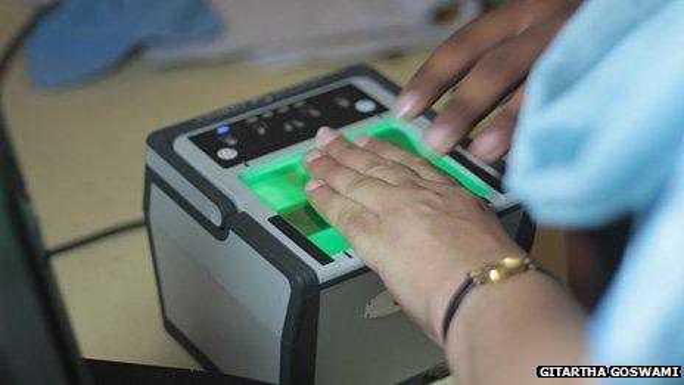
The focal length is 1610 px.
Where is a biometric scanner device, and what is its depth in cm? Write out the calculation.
Position in the image: (280, 244)
Opposite edges: (239, 105), (339, 382)
Size in the image = √((339 - 239)² + (382 - 105)²) = 294 px
Actual size ≈ 18.0 cm
Distance from the camera = focal length · actual size / size in the image = 1610 · 18.0 / 294 = 98.6 cm
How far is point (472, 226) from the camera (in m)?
0.899
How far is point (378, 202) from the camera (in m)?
0.934
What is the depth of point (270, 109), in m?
1.042
